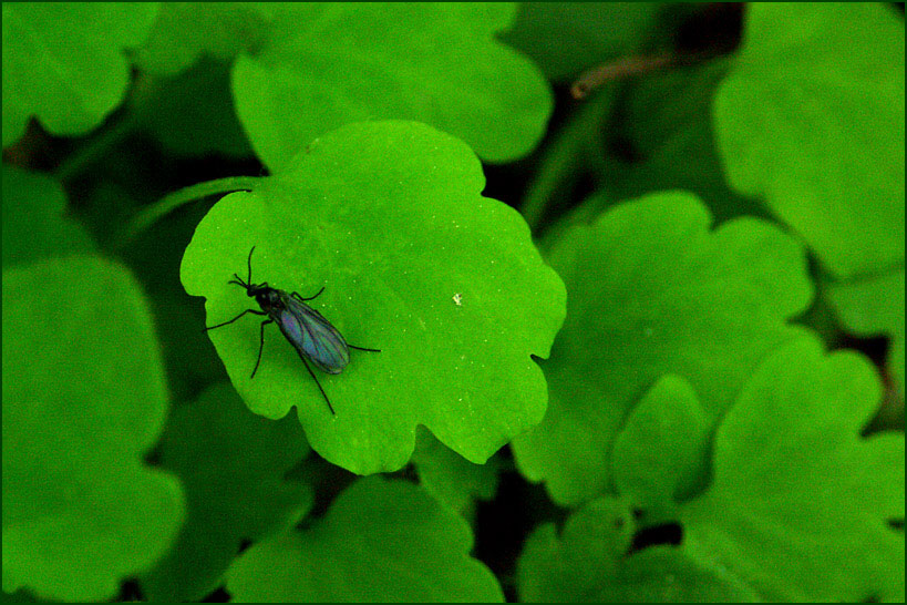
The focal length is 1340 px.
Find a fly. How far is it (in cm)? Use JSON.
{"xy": [298, 328], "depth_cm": 7.1}
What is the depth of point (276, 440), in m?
0.094
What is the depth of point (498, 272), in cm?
7.3
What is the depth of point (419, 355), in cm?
7.3
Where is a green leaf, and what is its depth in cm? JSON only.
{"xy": [384, 295], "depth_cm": 7.4}
